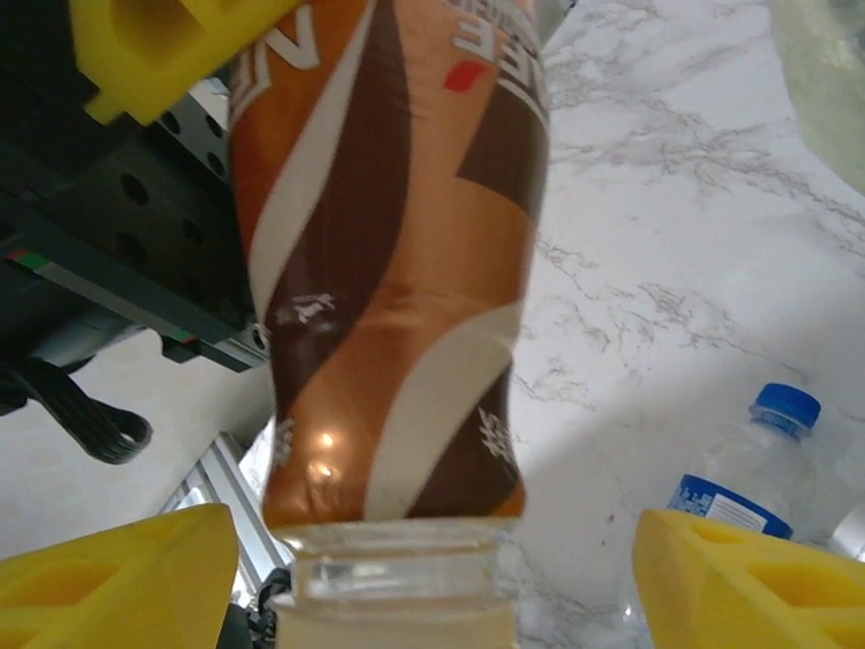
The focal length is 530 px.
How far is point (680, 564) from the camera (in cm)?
7.7
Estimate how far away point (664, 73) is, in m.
0.50
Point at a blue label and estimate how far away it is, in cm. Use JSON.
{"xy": [704, 499], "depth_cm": 27.6}
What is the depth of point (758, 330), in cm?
35.2
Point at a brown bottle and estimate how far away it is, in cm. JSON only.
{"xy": [388, 118], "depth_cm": 7.5}
